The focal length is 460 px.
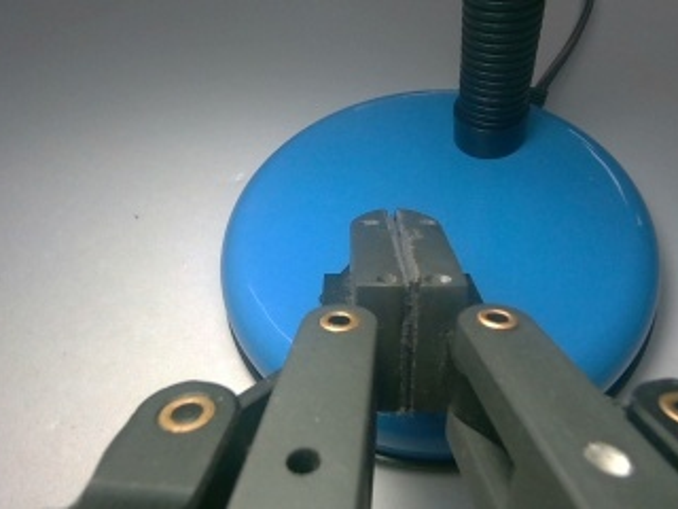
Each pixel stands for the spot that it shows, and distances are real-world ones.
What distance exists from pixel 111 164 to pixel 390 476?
0.596 ft

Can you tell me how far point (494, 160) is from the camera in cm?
14.9

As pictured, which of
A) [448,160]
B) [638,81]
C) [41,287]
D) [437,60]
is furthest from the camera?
[437,60]

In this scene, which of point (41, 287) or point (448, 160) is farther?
point (41, 287)

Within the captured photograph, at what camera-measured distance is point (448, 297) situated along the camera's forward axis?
0.259ft

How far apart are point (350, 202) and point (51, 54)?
0.844ft

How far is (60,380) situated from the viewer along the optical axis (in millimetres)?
152

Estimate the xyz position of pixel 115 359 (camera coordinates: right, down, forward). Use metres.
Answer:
(-0.073, 0.035, 0.154)

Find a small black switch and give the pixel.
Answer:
(333, 289)

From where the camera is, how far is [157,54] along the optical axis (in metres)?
0.27

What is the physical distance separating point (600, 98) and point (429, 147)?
0.318 ft

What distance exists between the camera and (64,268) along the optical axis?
18.1 centimetres

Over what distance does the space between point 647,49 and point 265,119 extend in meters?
0.18

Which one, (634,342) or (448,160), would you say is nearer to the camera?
(634,342)

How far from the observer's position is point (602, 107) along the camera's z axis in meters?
0.19

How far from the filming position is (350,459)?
48mm

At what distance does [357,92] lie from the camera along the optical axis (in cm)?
22.2

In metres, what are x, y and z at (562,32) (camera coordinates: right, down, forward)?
(0.112, -0.111, 0.225)
